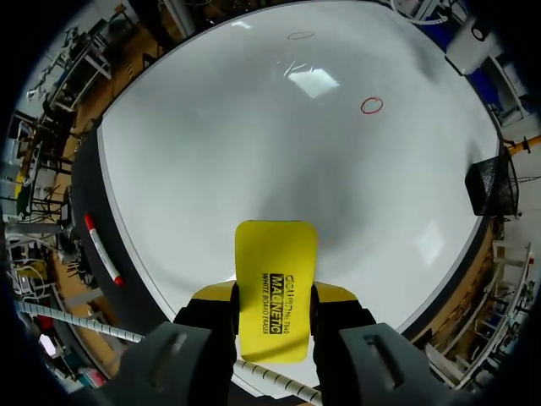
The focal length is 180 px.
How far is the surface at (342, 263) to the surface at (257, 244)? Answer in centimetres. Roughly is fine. ~11 centimetres.
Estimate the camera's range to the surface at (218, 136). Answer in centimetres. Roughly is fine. ~17 centimetres.
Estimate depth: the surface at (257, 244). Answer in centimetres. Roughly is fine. ~9 centimetres.
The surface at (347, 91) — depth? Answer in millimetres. ~171 millimetres.
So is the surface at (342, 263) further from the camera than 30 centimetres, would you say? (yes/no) No.
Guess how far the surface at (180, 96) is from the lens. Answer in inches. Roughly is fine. ~7 inches.
